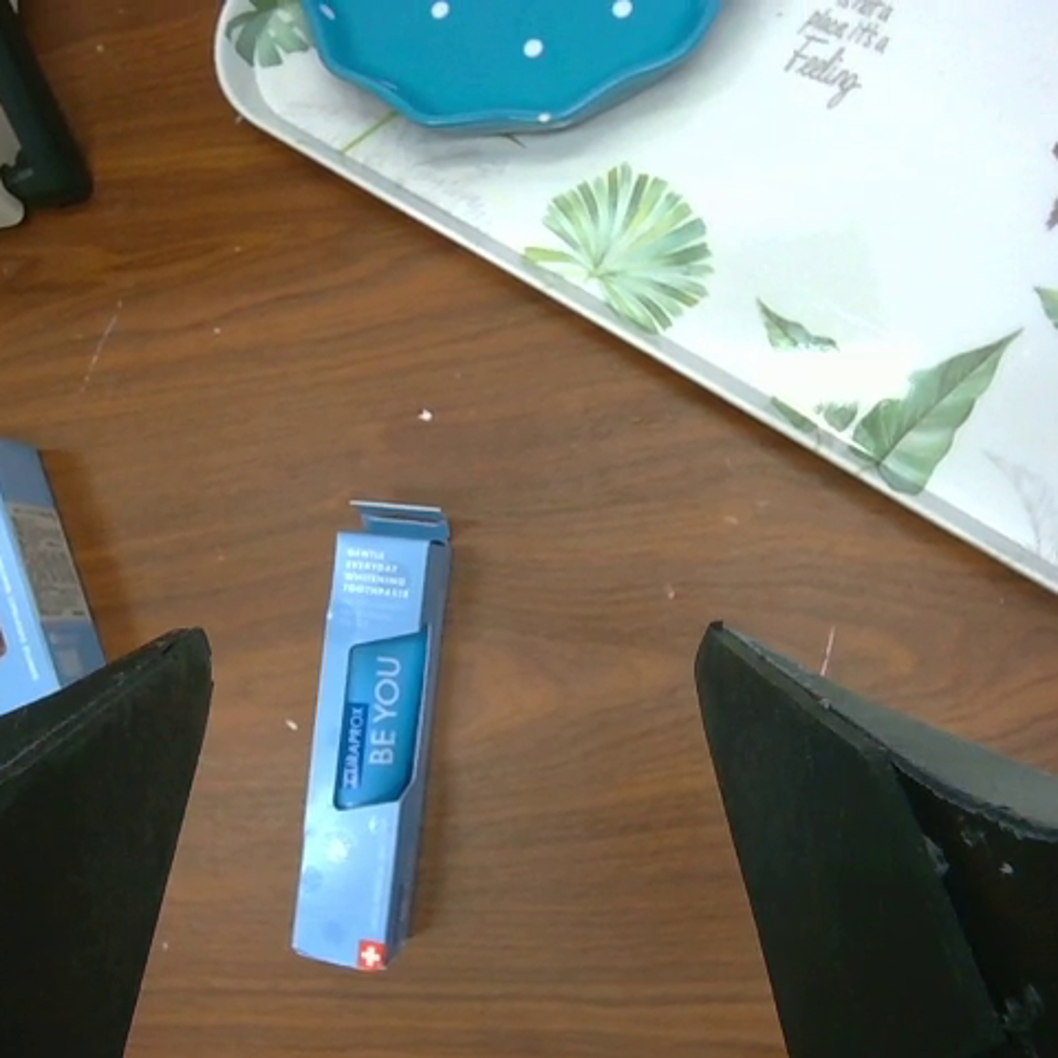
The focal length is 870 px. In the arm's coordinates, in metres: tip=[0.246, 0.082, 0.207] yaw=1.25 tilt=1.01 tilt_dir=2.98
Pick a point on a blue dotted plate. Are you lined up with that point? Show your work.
Blue dotted plate: pixel (457, 65)
Going straight down, the gripper lands at: (573, 647)
Offset right in the picture ≈ -0.041 m
Offset up in the picture ≈ 0.232 m
Picture right, in the arm's axes = (cos(yaw), sin(yaw)) = (cos(1.25), sin(1.25)) = (0.315, 0.949)
Picture up, in the arm's axes = (-sin(yaw), cos(yaw)) = (-0.949, 0.315)
Move = offset right × picture right + offset up × picture up = -0.041 × (0.315, 0.949) + 0.232 × (-0.949, 0.315) = (-0.233, 0.034) m
New position = tip + move = (0.246, 0.082) + (-0.233, 0.034) = (0.013, 0.116) m
Distance to move = √((-0.233)² + 0.034²) = 0.235 m
Lined up (within 0.02 m)? 0.235 ≥ 0.02, so no
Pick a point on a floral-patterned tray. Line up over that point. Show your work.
Floral-patterned tray: pixel (865, 219)
Going straight down, the gripper lands at: (573, 647)
Offset right in the picture ≈ 0.111 m
Offset up in the picture ≈ 0.158 m
Picture right, in the arm's axes = (cos(yaw), sin(yaw)) = (cos(1.25), sin(1.25)) = (0.315, 0.949)
Picture up, in the arm's axes = (-sin(yaw), cos(yaw)) = (-0.949, 0.315)
Move = offset right × picture right + offset up × picture up = 0.111 × (0.315, 0.949) + 0.158 × (-0.949, 0.315) = (-0.115, 0.155) m
New position = tip + move = (0.246, 0.082) + (-0.115, 0.155) = (0.131, 0.237) m
Distance to move = √((-0.115)² + 0.155²) = 0.193 m
Lined up to begin with (within 0.02 m)? 0.193 ≥ 0.02, so no
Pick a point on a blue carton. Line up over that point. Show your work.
Blue carton: pixel (393, 563)
Going straight down, the gripper lands at: (573, 647)
Offset right in the picture ≈ -0.063 m
Offset up in the picture ≈ 0.031 m
Picture right, in the arm's axes = (cos(yaw), sin(yaw)) = (cos(1.25), sin(1.25)) = (0.315, 0.949)
Picture up, in the arm's axes = (-sin(yaw), cos(yaw)) = (-0.949, 0.315)
Move = offset right × picture right + offset up × picture up = -0.063 × (0.315, 0.949) + 0.031 × (-0.949, 0.315) = (-0.049, -0.050) m
New position = tip + move = (0.246, 0.082) + (-0.049, -0.050) = (0.197, 0.032) m
Distance to move = √((-0.049)² + (-0.050)²) = 0.070 m
Lined up to begin with (within 0.02 m)? 0.070 ≥ 0.02, so no
